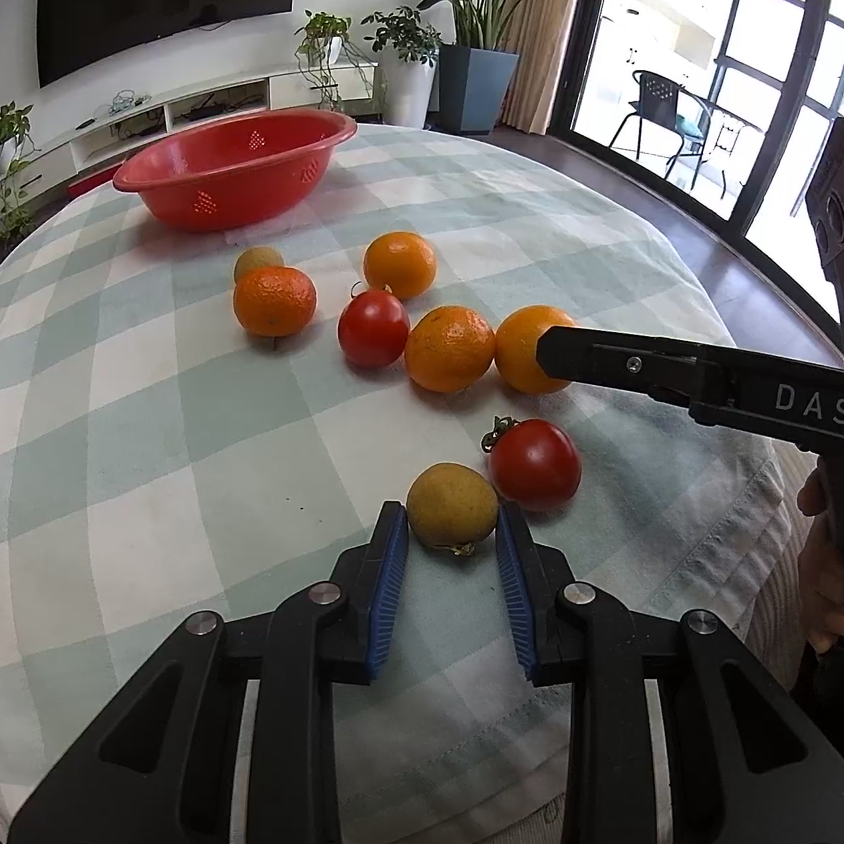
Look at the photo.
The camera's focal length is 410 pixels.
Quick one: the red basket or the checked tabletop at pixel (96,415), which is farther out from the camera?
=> The red basket.
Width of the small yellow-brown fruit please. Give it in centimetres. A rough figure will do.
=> Approx. 3 centimeters.
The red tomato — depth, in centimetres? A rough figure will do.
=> Approx. 13 centimeters.
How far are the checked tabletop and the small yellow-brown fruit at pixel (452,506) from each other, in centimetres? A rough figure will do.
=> Approx. 17 centimeters.
